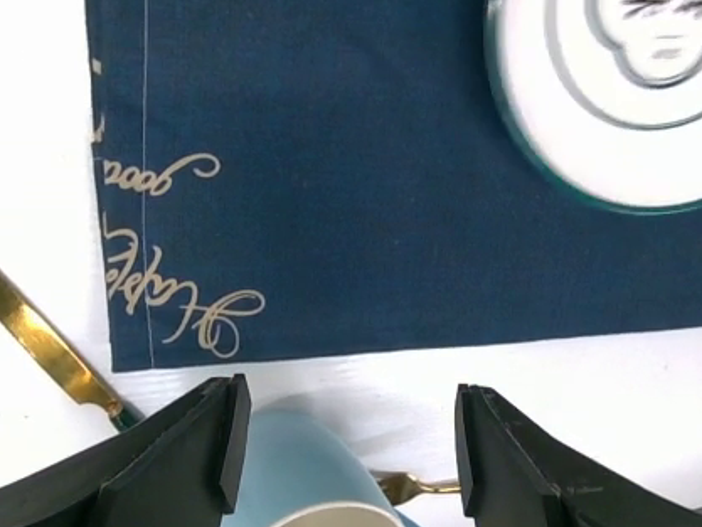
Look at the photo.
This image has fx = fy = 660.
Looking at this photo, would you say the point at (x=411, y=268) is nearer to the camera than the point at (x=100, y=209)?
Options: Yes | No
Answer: No
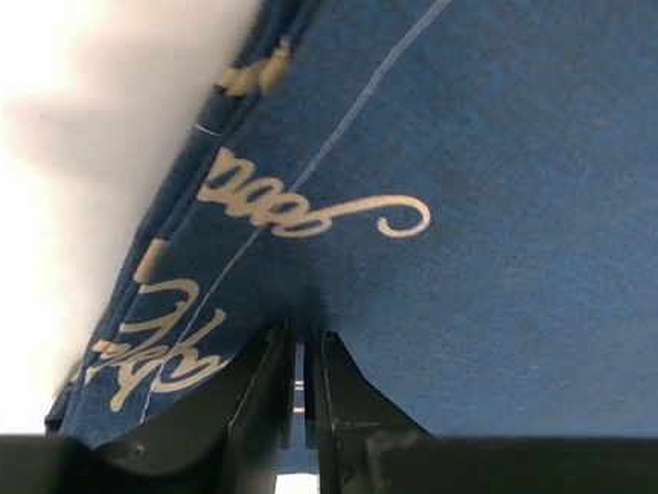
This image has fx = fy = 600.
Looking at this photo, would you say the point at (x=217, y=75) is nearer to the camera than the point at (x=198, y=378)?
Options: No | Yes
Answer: Yes
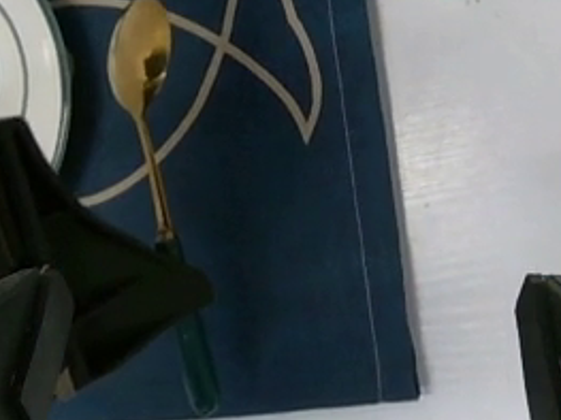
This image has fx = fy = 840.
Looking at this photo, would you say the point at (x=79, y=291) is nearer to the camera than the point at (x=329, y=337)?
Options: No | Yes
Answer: Yes
